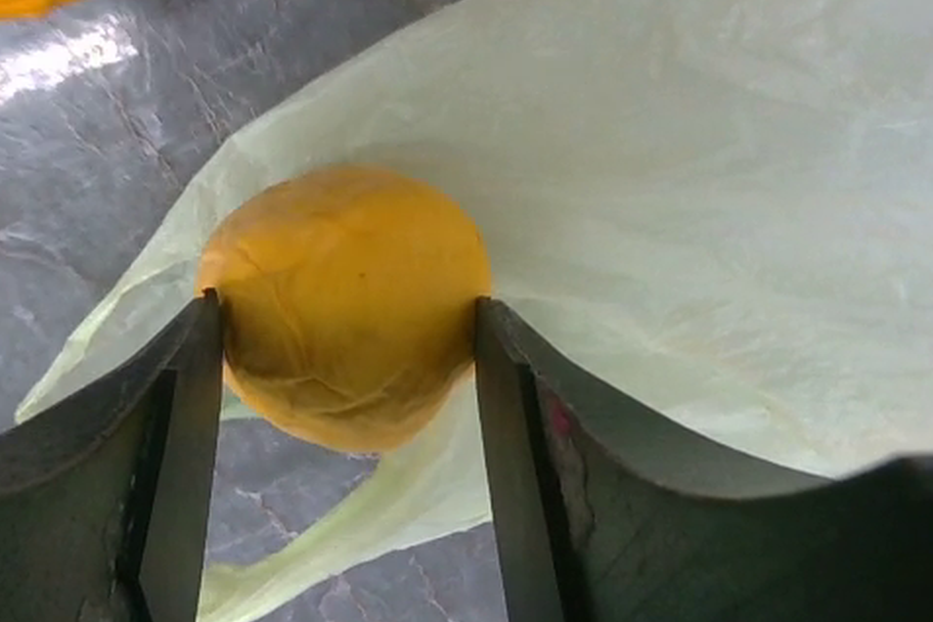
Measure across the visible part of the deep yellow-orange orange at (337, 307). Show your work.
True span ≈ 5.6 cm
Opposite edges: (307, 438), (370, 166)
Apparent span = √((370 − 307)² + (438 − 166)²) = 279 px
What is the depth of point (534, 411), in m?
0.094
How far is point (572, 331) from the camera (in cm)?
21.3
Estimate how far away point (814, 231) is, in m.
0.210
